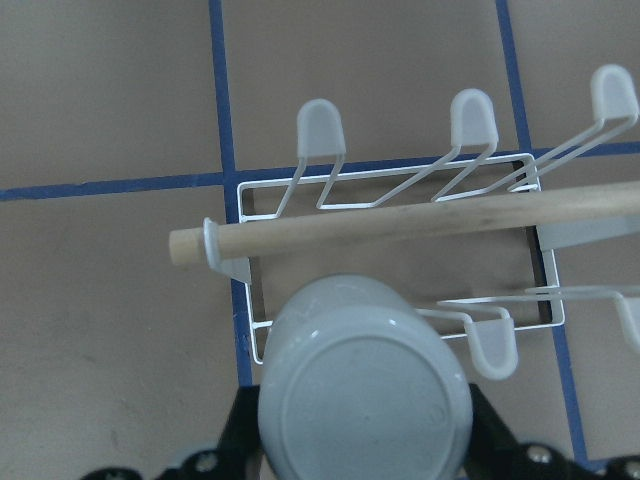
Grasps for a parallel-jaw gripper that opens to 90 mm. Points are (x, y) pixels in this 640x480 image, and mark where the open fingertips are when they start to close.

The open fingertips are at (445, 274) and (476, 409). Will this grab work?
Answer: Yes

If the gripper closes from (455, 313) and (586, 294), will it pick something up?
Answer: No

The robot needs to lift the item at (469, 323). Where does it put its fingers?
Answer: [[401, 351], [536, 331]]

